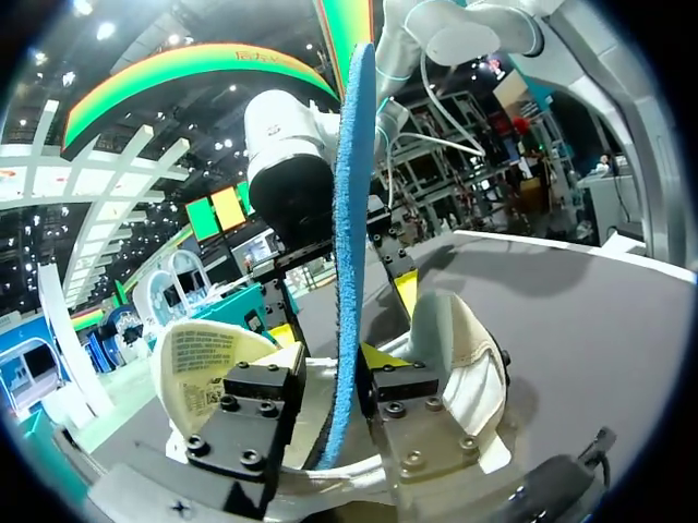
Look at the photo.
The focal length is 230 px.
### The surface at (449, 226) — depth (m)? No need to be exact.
2.4 metres.

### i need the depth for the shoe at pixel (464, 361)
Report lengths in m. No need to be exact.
0.1 metres.

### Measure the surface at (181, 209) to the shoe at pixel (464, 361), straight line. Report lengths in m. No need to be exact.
8.2 metres.

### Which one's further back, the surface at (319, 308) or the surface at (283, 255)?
The surface at (319, 308).

